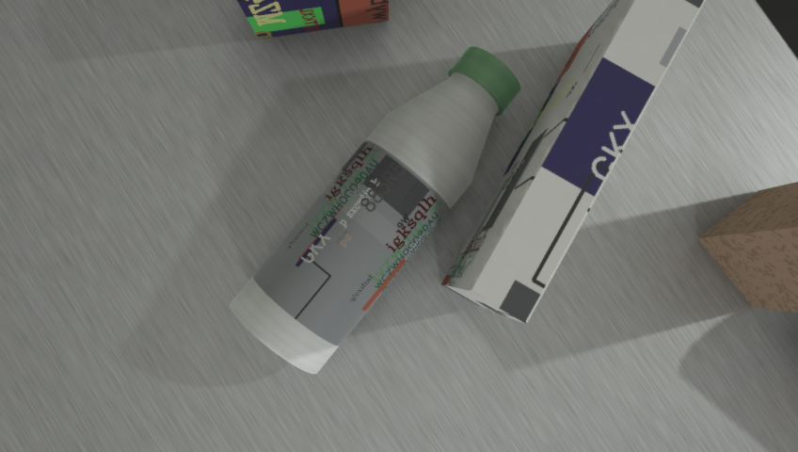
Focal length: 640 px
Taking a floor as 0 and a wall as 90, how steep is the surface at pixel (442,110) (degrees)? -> Roughly 24 degrees
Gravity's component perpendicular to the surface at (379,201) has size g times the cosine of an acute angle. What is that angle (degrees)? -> Roughly 0 degrees
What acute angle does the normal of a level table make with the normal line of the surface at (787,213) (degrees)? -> Roughly 90 degrees
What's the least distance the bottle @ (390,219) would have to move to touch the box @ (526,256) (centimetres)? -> Roughly 1.2 centimetres
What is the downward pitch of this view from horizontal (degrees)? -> Roughly 86 degrees
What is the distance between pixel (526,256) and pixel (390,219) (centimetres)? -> Roughly 7.3 centimetres
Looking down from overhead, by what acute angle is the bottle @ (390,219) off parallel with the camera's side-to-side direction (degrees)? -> Roughly 51 degrees
